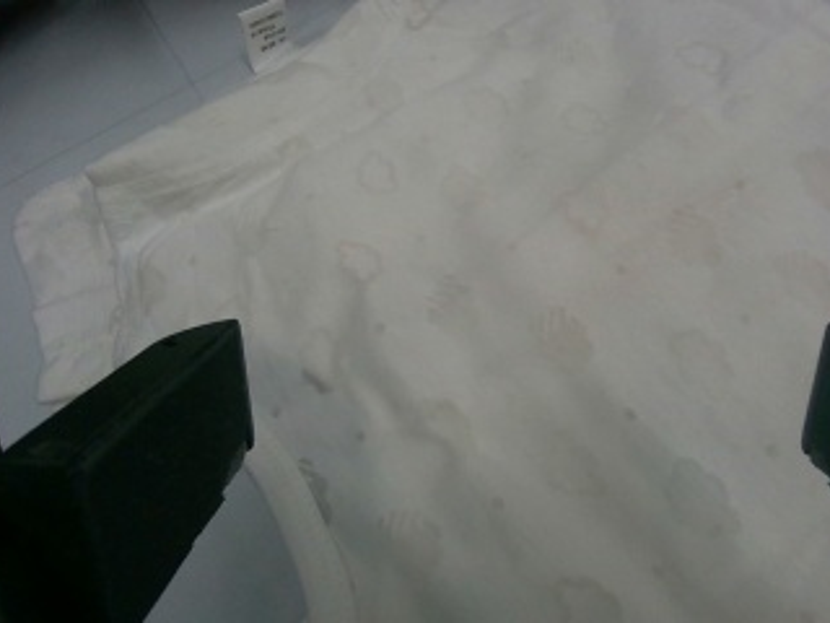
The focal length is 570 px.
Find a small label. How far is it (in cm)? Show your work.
Location: (268, 32)
Edges: (244, 41), (290, 32)
Span in the image = sqrt((290 - 244)^2 + (41 - 32)^2) = 47 px
Real span: about 2.0 cm
Distance from the camera = focal length * real span / span in the image = 570 * 2.0 / 47 = 24.3 cm
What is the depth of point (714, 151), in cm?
18.3
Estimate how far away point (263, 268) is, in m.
0.184
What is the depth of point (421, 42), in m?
0.220
